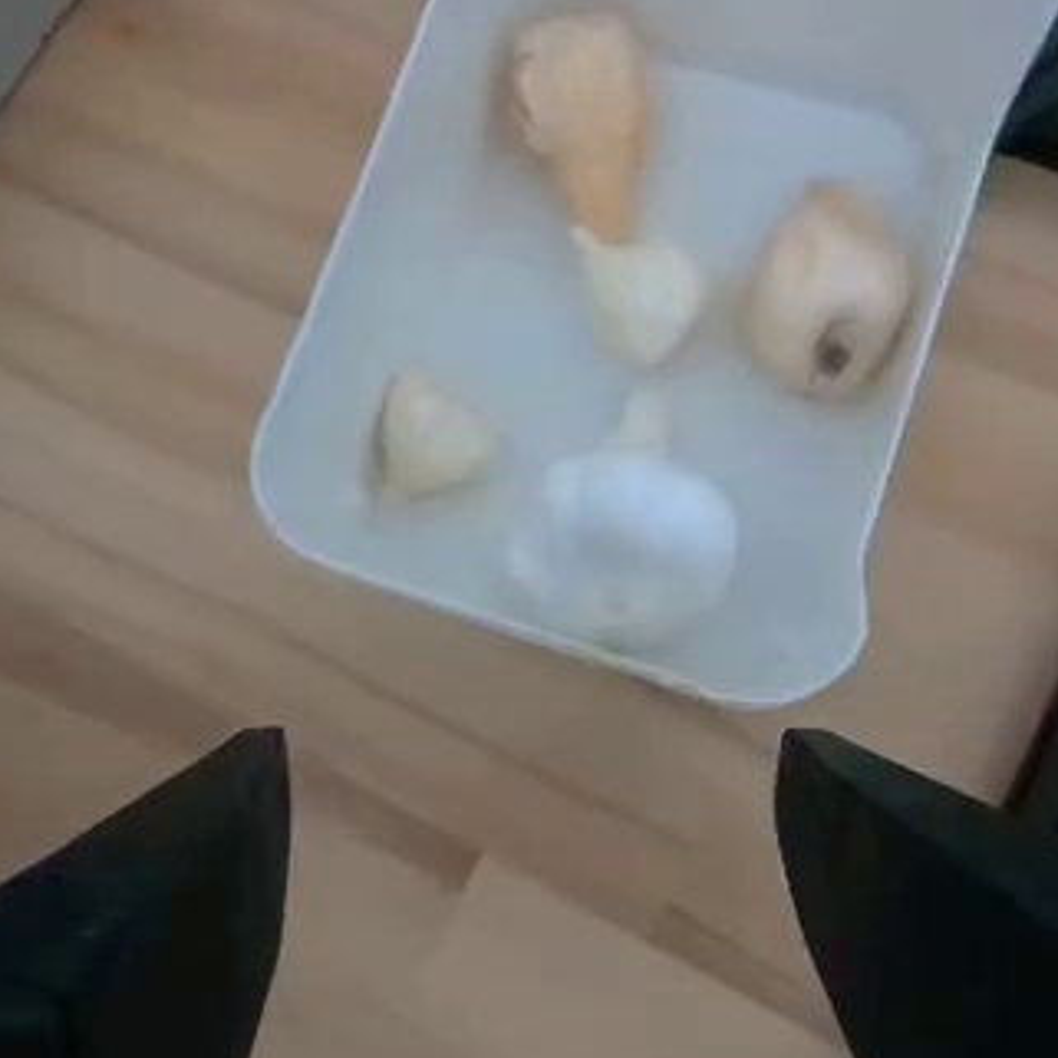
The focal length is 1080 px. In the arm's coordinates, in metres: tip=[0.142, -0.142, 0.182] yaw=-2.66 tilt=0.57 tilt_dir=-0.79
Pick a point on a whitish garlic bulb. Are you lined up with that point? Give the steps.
Whitish garlic bulb: pixel (644, 275)
Spot straight below the gripper: (610, 784)
Offset right in the image ≈ 0.012 m
Offset up in the image ≈ 0.136 m
Image right, in the arm's axes = (cos(yaw), sin(yaw)) = (cos(-2.66), sin(-2.66)) = (-0.886, -0.463)
Image up, in the arm's axes = (-sin(yaw), cos(yaw)) = (0.463, -0.886)
Move = offset right * image right + offset up * image up = 0.012 * (-0.886, -0.463) + 0.136 * (0.463, -0.886) = (0.052, -0.126) m
New position = tip + move = (0.142, -0.142) + (0.052, -0.126) = (0.194, -0.268) m
Length of the move = sqrt(0.052^2 + (-0.126)^2) = 0.136 m
Lined up (within 0.02 m)? 0.136 >= 0.02, so no
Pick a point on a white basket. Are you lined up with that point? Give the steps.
White basket: pixel (825, 84)
Spot straight below the gripper: (610, 784)
Offset right in the image ≈ 0.066 m
Offset up in the image ≈ 0.199 m
Image right, in the arm's axes = (cos(yaw), sin(yaw)) = (cos(-2.66), sin(-2.66)) = (-0.886, -0.463)
Image up, in the arm's axes = (-sin(yaw), cos(yaw)) = (0.463, -0.886)
Move = offset right * image right + offset up * image up = 0.066 * (-0.886, -0.463) + 0.199 * (0.463, -0.886) = (0.034, -0.207) m
New position = tip + move = (0.142, -0.142) + (0.034, -0.207) = (0.176, -0.349) m
Length of the move = sqrt(0.034^2 + (-0.207)^2) = 0.210 m
Lined up (within 0.02 m)? 0.210 >= 0.02, so no
